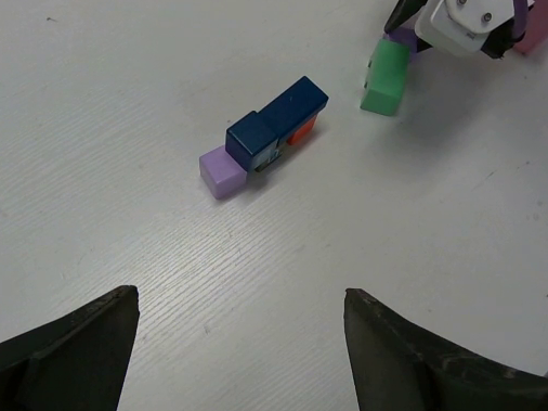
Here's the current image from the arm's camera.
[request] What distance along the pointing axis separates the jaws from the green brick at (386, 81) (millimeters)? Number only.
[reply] 277
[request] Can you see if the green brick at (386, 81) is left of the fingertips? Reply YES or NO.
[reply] NO
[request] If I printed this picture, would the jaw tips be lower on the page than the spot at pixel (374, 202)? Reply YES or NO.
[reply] YES
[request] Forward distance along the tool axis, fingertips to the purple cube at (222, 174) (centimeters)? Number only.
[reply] 18.1
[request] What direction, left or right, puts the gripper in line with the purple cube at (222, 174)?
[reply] left
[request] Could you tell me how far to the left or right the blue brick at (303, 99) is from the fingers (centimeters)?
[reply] 4.4 right
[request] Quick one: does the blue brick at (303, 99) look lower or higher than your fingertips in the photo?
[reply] higher
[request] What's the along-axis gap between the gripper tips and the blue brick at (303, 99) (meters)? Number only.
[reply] 0.233
